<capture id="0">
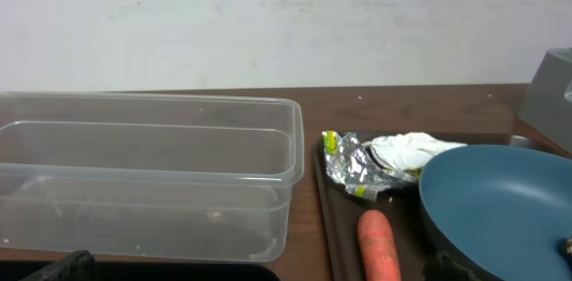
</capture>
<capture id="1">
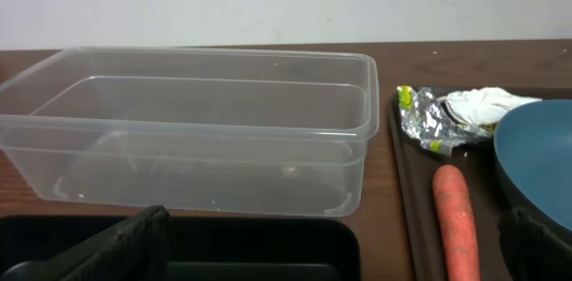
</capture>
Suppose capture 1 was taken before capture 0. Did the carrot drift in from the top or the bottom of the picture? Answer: the top
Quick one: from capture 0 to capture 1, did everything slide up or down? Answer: up
